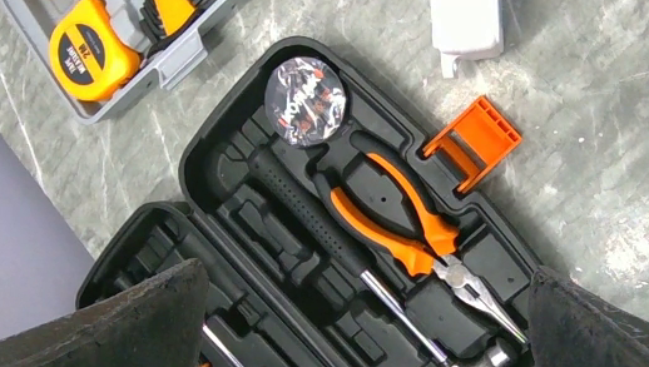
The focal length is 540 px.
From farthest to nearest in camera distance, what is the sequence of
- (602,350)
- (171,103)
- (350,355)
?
(171,103)
(350,355)
(602,350)

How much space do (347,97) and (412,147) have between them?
0.167 ft

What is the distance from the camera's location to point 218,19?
0.367 m

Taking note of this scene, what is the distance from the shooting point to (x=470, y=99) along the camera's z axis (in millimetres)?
322

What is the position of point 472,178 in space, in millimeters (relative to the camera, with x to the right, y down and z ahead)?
(87, -3, 308)

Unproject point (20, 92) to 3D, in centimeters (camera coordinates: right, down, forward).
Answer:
(-23.7, -7.1, 45.9)

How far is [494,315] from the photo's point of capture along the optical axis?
1.036 feet

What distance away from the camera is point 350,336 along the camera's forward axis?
357 millimetres

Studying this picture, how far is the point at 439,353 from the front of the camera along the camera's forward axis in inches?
13.09

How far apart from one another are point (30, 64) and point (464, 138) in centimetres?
34.2

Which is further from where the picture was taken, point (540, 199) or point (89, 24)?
point (89, 24)

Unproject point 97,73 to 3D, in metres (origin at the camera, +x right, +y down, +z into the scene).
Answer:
(-0.153, -0.074, 0.392)

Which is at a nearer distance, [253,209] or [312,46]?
[312,46]

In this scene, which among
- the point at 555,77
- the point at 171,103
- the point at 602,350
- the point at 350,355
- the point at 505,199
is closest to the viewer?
the point at 602,350

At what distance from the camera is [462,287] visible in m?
0.319

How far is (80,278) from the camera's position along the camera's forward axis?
472 millimetres

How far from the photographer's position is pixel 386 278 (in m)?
0.347

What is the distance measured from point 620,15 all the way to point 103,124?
0.364m

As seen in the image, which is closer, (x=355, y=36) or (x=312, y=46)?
(x=312, y=46)

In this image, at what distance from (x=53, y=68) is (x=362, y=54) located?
0.728 feet

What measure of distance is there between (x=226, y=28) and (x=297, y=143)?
0.101 m

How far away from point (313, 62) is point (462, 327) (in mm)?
184

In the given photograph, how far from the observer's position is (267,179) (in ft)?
1.185
